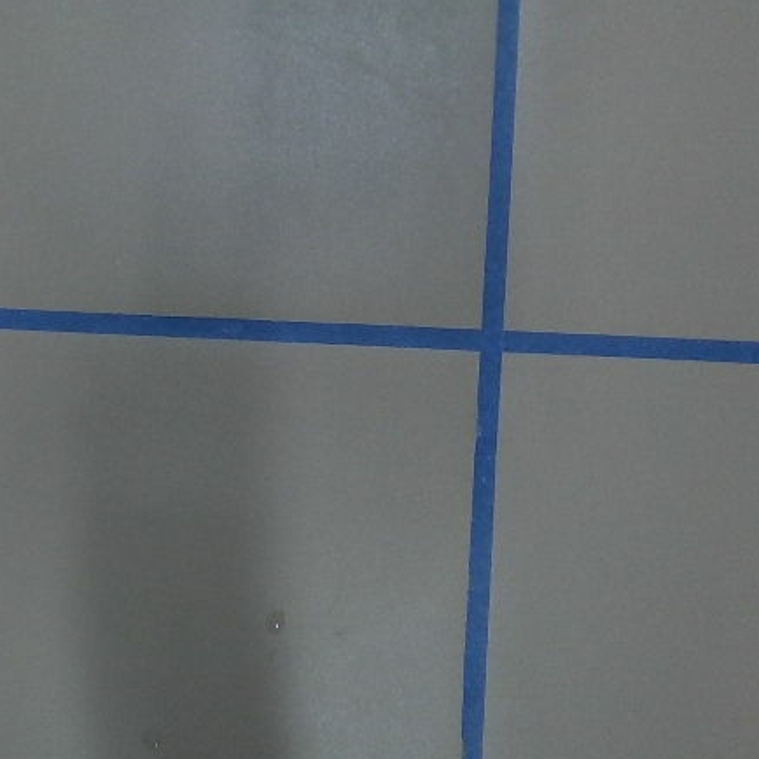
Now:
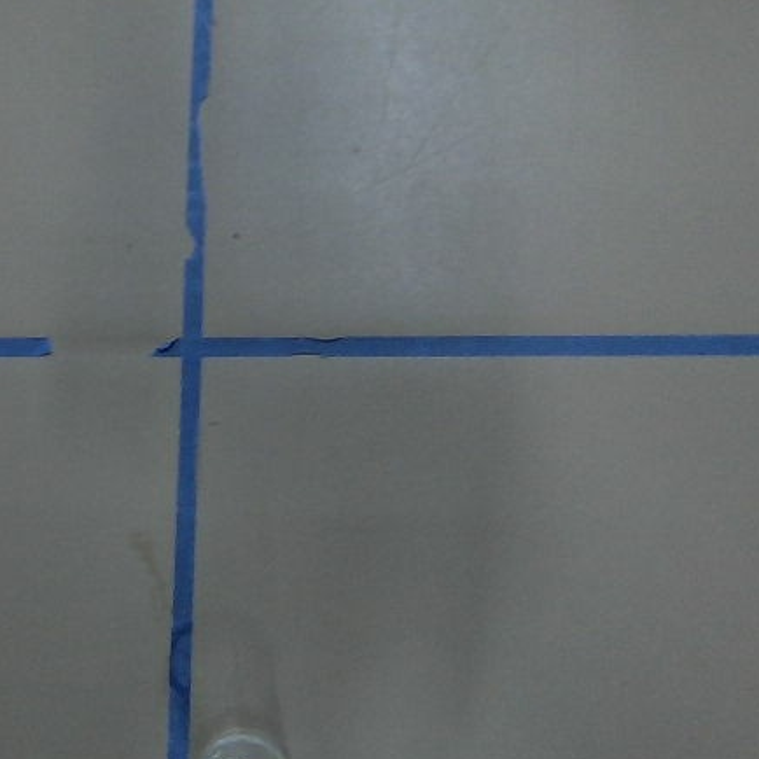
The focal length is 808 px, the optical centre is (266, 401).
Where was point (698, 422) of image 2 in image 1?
[132, 402]
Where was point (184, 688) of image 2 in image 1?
out of view
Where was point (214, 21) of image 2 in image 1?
out of view
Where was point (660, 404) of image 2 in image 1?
[98, 383]
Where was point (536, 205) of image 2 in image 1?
[3, 174]
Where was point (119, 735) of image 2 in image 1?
out of view
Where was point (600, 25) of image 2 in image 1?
out of view
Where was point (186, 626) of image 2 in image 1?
out of view
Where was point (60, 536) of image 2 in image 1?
out of view
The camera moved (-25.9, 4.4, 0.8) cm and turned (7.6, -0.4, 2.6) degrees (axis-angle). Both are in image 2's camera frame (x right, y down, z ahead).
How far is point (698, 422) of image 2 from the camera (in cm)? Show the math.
Same point in image 1: (132, 402)
Lens distortion: small
Without the rotation = (132, 402) rotated by (-7.6, 0.4, -2.6) degrees = (139, 516)
Parallax in x = 139 - 698 = -559 px
Pixels from centre = 139 - 266 = -127 px
Depth = (focal length × move right - pixels from centre × move ahead) / parallax = (808 × (-25.9) - (-127) × 0.8) / (-559) = (-20927.2 - (-101.6)) / (-559) = -20825.6 / (-559) = 37.3 cm
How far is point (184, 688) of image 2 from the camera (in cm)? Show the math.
Same point in image 1: out of view, so can't triangulate
Depth ≈ 37.2 cm
